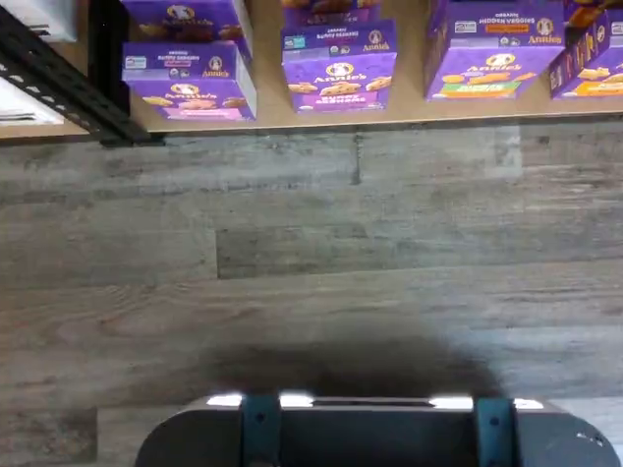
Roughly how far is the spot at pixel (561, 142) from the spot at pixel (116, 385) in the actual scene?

Roughly 81.8 centimeters.

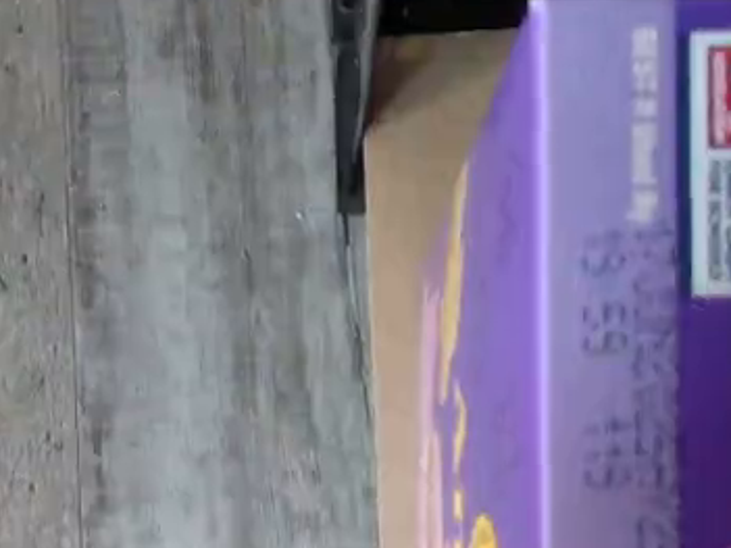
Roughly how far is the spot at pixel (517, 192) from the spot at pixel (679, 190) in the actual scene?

Roughly 1.8 centimeters.

